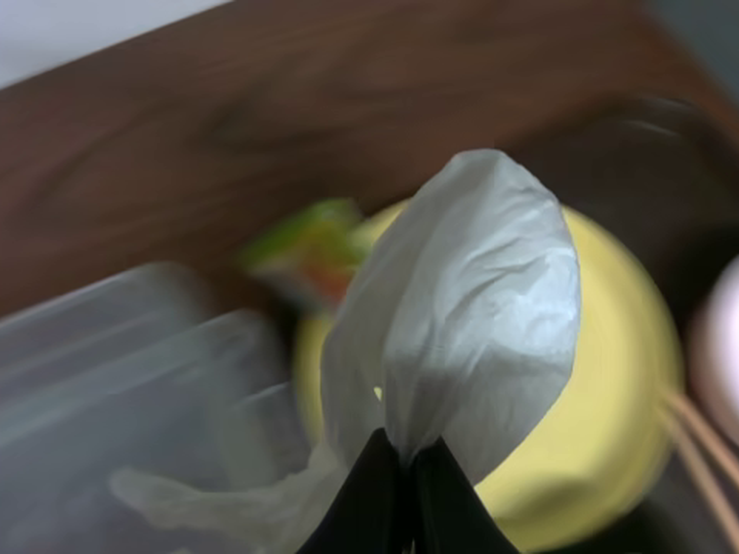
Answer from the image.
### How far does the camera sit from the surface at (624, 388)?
25.1 cm

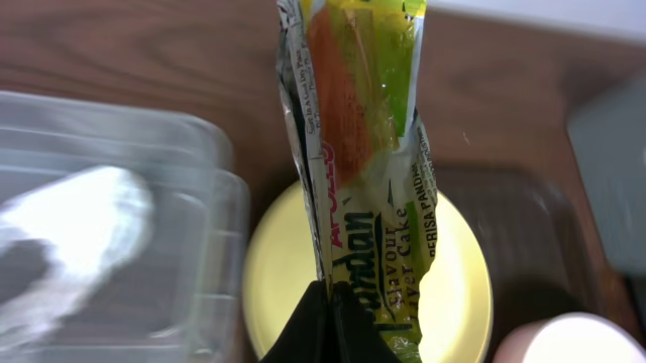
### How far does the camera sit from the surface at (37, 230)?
19.9 cm

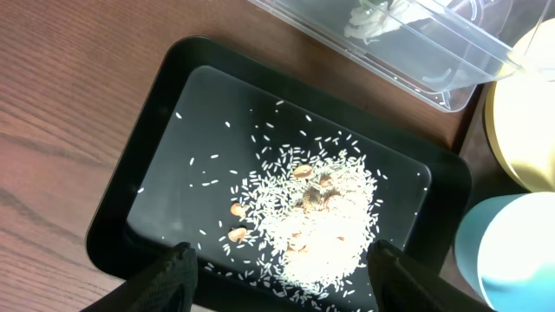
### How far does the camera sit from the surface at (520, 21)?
24.0 cm

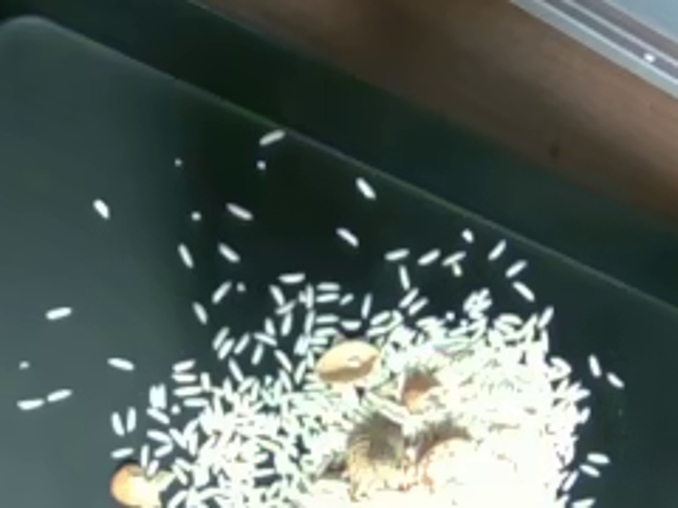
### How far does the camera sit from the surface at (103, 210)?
24.2 cm

